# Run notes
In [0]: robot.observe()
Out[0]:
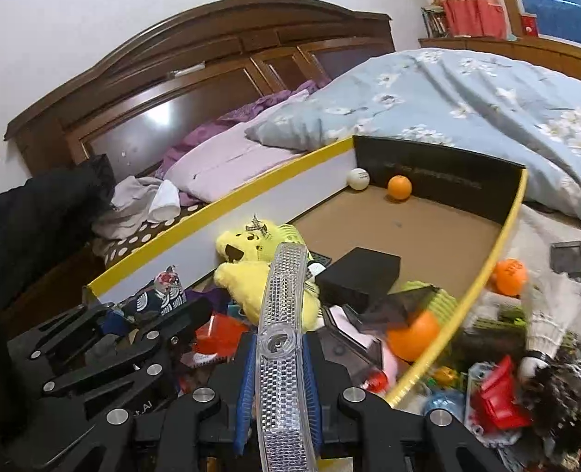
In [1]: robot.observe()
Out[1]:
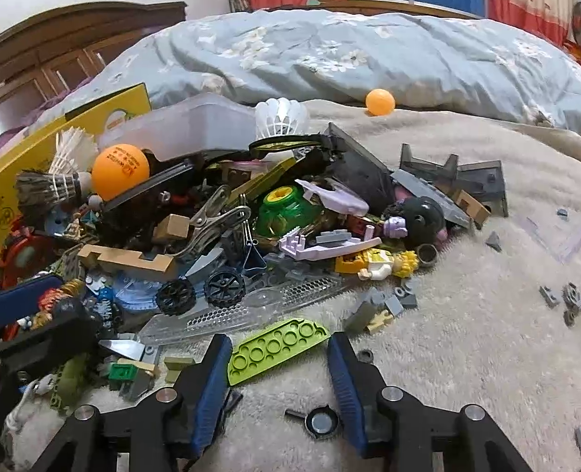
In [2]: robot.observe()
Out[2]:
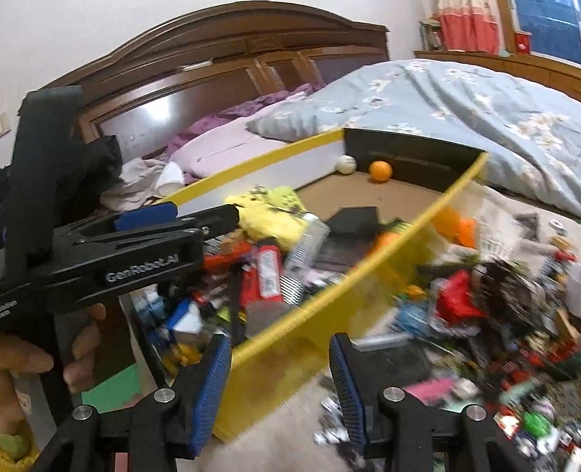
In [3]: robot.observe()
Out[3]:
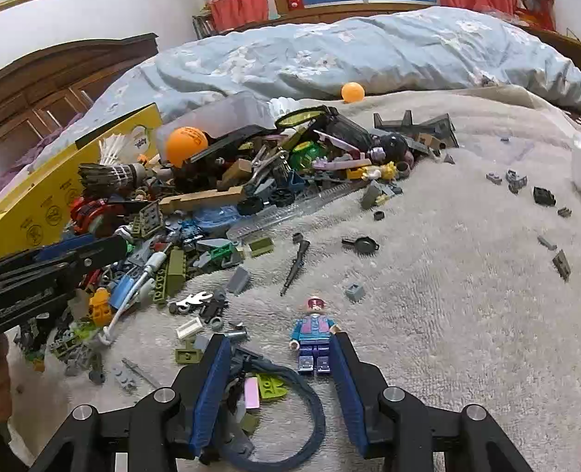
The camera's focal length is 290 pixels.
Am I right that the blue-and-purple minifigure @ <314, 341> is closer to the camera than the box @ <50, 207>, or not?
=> yes
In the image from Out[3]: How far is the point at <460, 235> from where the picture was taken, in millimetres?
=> The camera's distance to the point at <460, 235> comes out to 161 millimeters.
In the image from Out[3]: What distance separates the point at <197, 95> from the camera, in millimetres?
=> The point at <197, 95> has a depth from the camera of 555 millimeters.
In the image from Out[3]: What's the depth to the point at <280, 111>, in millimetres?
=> The point at <280, 111> sits 347 millimeters from the camera.
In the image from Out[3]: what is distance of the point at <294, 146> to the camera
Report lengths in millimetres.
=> The picture puts the point at <294, 146> at a depth of 261 millimeters.
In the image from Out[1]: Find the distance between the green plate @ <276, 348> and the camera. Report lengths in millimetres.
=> The green plate @ <276, 348> is at a depth of 113 millimeters.
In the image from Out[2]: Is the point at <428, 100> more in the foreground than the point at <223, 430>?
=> no
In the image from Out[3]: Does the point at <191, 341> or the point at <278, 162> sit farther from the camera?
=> Between the point at <191, 341> and the point at <278, 162>, the greater distance from the camera belongs to the point at <278, 162>.
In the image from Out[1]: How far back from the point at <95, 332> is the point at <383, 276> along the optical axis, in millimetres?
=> Taking the point at <95, 332> as the reference, the point at <383, 276> is farther away by 31 millimeters.
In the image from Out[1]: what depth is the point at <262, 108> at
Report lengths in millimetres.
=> Looking through the camera, the point at <262, 108> is about 264 millimeters away.
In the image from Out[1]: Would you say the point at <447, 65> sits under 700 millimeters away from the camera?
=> yes
